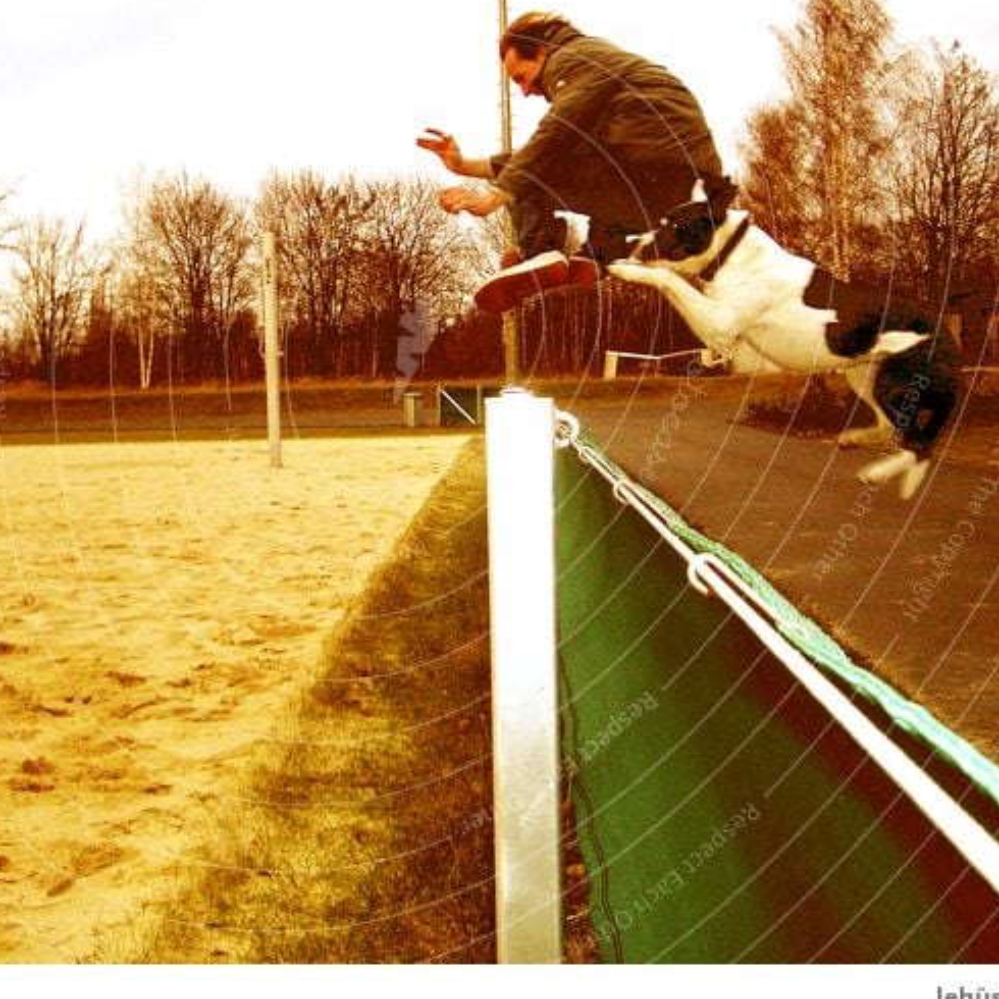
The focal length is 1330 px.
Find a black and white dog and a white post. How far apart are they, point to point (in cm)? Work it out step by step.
Black and white dog: pixel (804, 325), depth ≈ 276.6 cm
White post: pixel (522, 679), depth ≈ 257.4 cm
Offset in the image plane ≈ 92.1 cm
Depth offset = 276.6 − 257.4 = 19.2 cm
Straight-line distance = √(offset in the image plane² + depth offset²) = √(92.1² + 19.2²) = 94.1 cm
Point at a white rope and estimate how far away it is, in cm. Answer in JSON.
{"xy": [885, 751], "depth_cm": 210.1}
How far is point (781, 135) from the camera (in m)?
3.02
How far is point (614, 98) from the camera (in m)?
2.64
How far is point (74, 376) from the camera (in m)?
3.53
